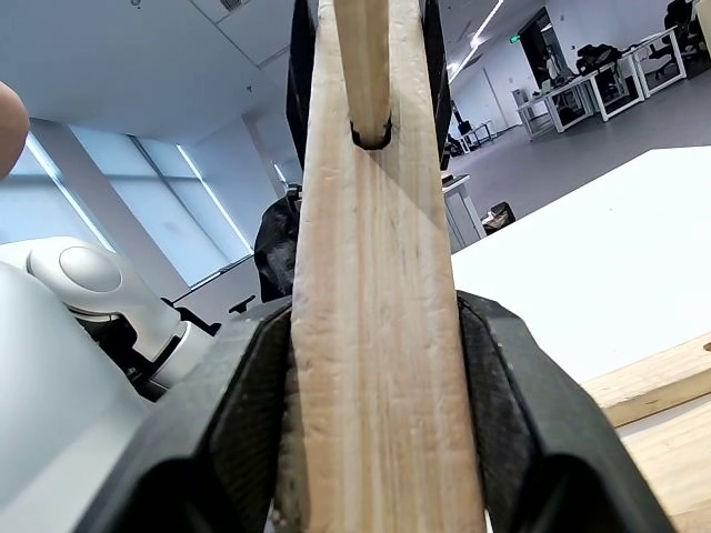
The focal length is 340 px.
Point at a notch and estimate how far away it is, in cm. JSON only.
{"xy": [363, 134], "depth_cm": 9.4}
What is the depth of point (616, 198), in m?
0.57
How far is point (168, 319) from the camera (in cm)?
32.0
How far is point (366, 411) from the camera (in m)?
0.07
